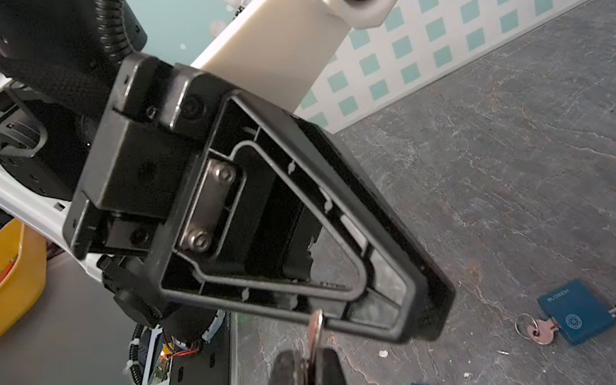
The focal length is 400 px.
Question: Between point 264,149 and point 300,362, what's closest to the camera? Answer in a sentence.
Answer: It's point 300,362.

Question: Between point 262,311 and point 589,276, what's closest to the camera? Answer in a sentence.
Answer: It's point 262,311.

Question: Between point 478,75 and point 348,2, what's closest to the camera? Answer in a sentence.
Answer: It's point 348,2.

